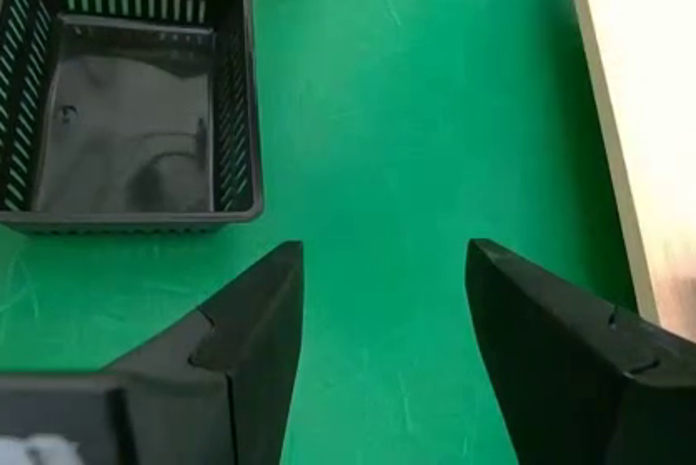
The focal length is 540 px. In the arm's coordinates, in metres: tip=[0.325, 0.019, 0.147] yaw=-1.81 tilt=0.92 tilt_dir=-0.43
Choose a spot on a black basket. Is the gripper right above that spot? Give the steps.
Black basket: pixel (109, 145)
Where the gripper would land: (271, 383)
Gap right in the image ≈ -0.087 m
Gap up in the image ≈ 0.104 m
Image right, in the arm's axes = (cos(yaw), sin(yaw)) = (cos(-1.81), sin(-1.81)) = (-0.237, -0.972)
Image up, in the arm's axes = (-sin(yaw), cos(yaw)) = (0.972, -0.237)
Move = gap right × image right + gap up × image up = -0.087 × (-0.237, -0.972) + 0.104 × (0.972, -0.237) = (0.122, 0.060) m
Goal = tip + move = (0.325, 0.019) + (0.122, 0.060) = (0.447, 0.079) m
Distance to move = √(0.122² + 0.060²) = 0.136 m
Lined up (within 0.02 m)? 0.136 ≥ 0.02, so no
